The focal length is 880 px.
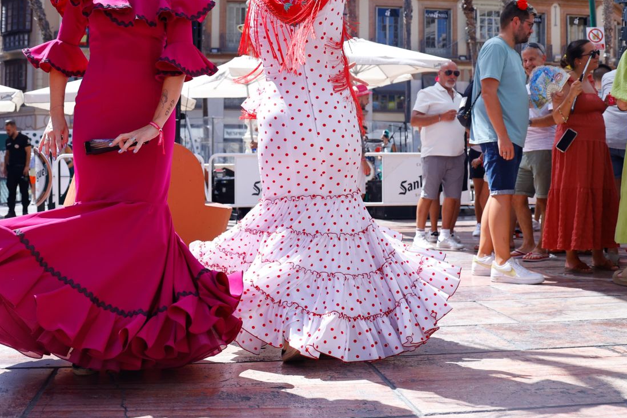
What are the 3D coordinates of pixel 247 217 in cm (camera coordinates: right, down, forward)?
(-30, 4, 398)

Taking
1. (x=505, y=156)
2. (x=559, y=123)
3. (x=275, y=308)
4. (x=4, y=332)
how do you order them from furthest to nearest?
(x=559, y=123) → (x=505, y=156) → (x=275, y=308) → (x=4, y=332)

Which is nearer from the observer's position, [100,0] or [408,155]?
[100,0]

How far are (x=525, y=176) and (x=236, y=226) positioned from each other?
155 inches

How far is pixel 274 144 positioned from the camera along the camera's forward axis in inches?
147

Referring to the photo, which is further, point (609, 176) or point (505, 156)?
point (609, 176)

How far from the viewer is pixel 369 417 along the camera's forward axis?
2730 mm

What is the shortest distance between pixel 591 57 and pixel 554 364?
3462mm

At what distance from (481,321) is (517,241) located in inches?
199

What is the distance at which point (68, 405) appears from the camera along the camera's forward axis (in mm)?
2837

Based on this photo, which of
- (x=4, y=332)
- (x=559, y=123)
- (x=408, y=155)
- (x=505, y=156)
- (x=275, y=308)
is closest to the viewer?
(x=4, y=332)

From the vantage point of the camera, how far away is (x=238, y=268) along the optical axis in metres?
3.75

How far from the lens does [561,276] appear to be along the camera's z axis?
6290mm

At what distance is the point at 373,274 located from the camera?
361 centimetres

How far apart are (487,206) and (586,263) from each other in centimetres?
155

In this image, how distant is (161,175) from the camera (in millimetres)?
3305

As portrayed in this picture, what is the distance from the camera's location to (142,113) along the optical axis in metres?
3.22

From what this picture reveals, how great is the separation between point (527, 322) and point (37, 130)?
3520 cm

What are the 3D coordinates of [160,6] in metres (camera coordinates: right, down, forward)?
(-0.57, -0.75, 3.20)

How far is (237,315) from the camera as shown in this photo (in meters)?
3.52

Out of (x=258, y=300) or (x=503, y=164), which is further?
(x=503, y=164)

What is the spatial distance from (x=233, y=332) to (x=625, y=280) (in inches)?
132

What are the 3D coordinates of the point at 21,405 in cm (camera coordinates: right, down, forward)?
(-95, 64, 282)
